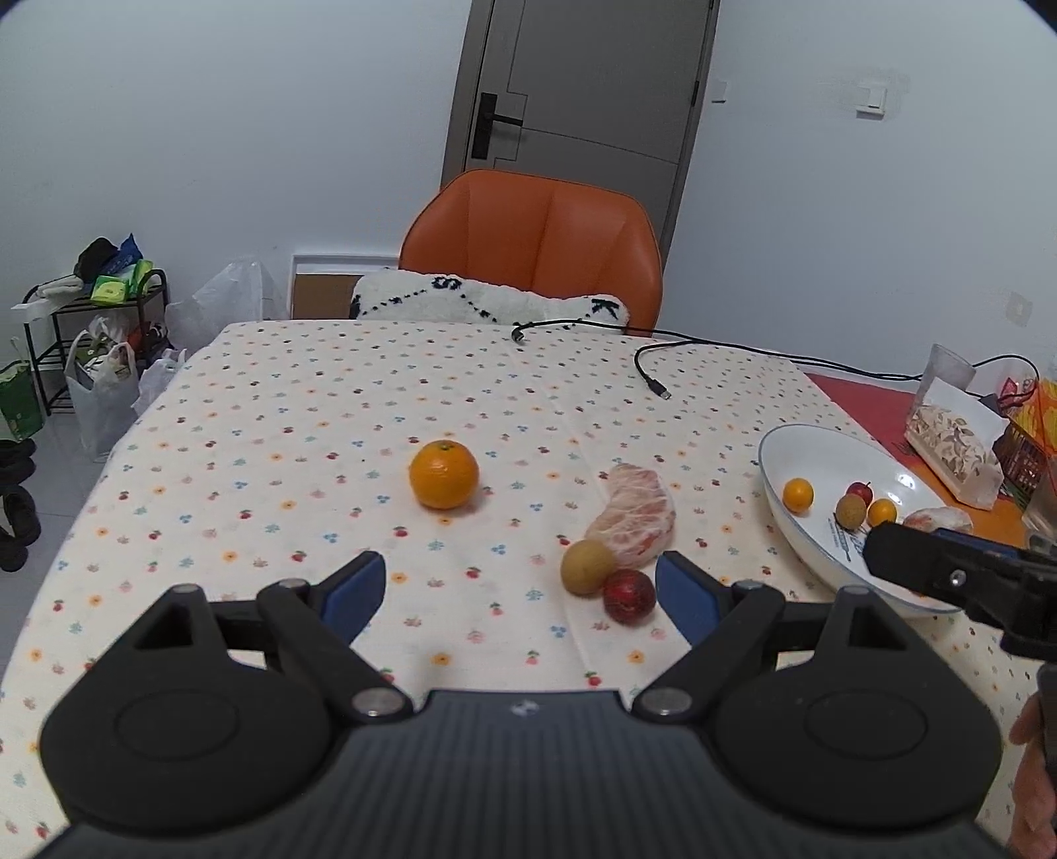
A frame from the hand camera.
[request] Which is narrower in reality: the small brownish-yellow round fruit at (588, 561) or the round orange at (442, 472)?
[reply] the small brownish-yellow round fruit
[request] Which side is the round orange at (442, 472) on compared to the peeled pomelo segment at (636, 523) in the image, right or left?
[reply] left
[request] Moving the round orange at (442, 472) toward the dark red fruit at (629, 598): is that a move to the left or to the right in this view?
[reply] right
